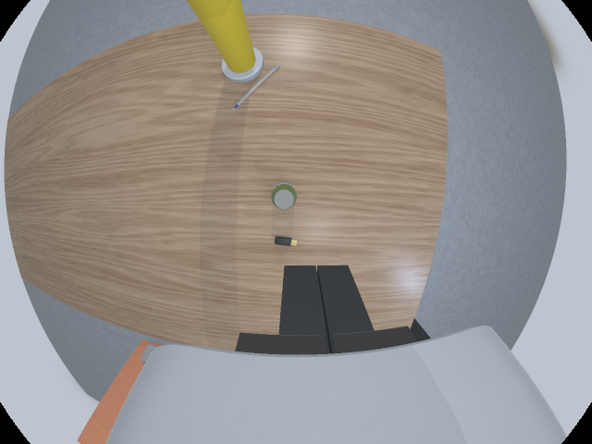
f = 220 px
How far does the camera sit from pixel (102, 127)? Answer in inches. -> Roughly 14.6 in.
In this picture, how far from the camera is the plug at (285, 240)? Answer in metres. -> Roughly 0.458 m.
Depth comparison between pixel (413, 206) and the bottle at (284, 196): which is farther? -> Pixel (413, 206).
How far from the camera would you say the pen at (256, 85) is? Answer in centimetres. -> Roughly 38.0 cm.
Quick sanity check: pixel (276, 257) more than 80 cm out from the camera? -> No.
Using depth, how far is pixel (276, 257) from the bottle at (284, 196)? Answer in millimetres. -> Roughly 188 mm.
